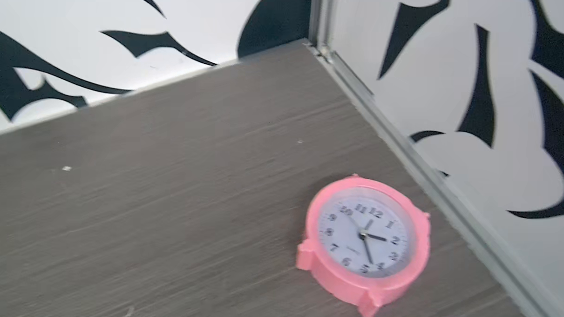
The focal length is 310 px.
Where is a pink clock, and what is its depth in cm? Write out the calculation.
Location: (363, 250)
Endpoints: (326, 289), (399, 192)
Apparent span = sqrt((399 - 326)^2 + (289 - 192)^2) = 121 px
True span: about 10.9 cm
Distance = focal length * true span / apparent span = 310 * 10.9 / 121 = 27.9 cm
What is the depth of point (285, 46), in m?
0.537
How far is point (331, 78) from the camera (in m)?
0.474
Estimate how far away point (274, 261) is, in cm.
31.2
